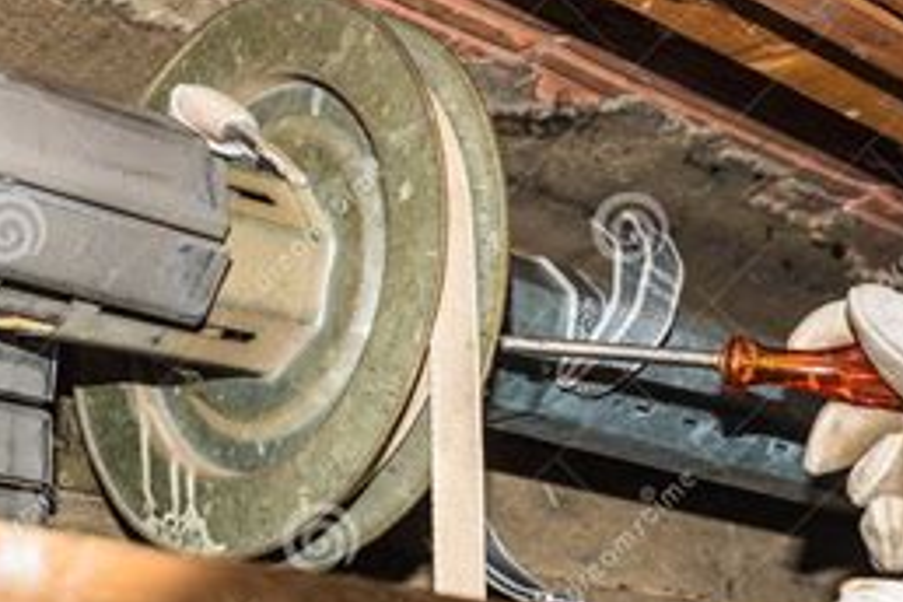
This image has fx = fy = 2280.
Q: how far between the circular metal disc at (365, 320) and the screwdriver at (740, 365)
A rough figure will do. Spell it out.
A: fifteen centimetres
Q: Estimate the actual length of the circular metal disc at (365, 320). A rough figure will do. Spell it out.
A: nineteen centimetres
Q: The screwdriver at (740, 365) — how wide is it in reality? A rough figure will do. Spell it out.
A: two centimetres
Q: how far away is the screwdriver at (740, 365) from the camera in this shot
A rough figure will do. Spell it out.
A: eighty-four centimetres
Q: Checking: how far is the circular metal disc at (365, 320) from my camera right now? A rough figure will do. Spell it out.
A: seventy-seven centimetres
